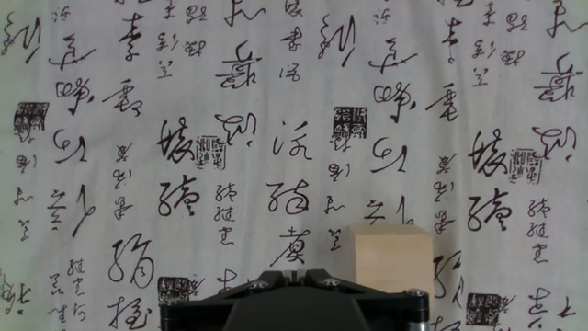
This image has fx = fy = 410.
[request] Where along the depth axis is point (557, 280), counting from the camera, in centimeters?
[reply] It's 37.9 cm away.
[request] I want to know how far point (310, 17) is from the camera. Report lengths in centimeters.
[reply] That's 38.0 cm.
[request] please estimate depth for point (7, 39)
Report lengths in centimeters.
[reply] Its depth is about 39.3 cm.
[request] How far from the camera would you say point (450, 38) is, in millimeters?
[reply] Point (450, 38) sits about 377 mm away.
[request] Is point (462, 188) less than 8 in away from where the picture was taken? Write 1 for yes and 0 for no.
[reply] 0
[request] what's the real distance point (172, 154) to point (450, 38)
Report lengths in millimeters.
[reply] Just about 277 mm.
